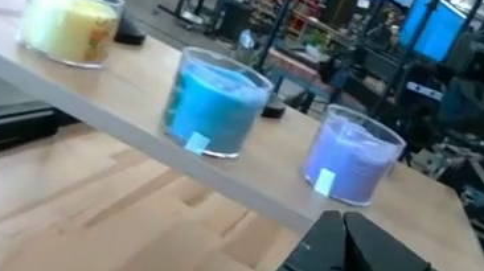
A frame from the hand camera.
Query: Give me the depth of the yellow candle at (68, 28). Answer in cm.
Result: 25.4 cm.
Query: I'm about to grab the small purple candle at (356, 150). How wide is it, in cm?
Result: 4.8 cm.
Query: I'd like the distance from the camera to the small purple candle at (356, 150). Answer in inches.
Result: 9.8 in.
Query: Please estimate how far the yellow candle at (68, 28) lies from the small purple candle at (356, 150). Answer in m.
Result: 0.186 m.
